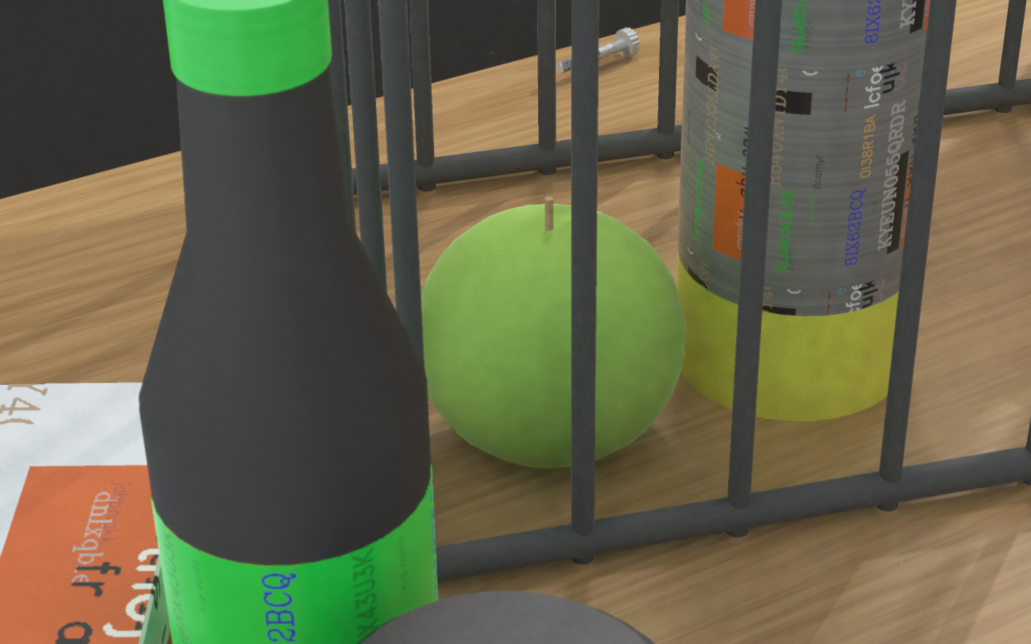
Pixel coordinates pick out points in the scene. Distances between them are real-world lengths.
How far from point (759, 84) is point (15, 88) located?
20.85 inches

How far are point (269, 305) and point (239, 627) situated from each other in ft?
0.247

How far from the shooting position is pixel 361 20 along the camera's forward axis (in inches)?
21.08

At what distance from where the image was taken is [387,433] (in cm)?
40.6

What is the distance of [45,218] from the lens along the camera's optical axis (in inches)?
29.58

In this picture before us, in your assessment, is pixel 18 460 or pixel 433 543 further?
pixel 18 460

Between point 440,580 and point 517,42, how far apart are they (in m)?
0.554

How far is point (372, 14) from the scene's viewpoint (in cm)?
102.7

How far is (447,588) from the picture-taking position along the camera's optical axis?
0.577 meters

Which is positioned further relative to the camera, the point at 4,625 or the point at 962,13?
the point at 962,13

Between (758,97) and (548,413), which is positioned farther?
(548,413)

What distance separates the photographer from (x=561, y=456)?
0.596 metres

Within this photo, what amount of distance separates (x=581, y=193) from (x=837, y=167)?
0.351ft

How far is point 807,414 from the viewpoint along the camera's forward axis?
63.9 centimetres

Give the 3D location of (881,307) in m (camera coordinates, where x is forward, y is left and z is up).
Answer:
(0.625, -0.113, 0.004)

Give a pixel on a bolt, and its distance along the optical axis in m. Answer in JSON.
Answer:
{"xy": [620, 45], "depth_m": 0.848}

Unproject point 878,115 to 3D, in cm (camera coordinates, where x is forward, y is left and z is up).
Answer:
(58.3, -10.4, 5.9)

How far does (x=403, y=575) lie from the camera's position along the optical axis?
42.8 cm
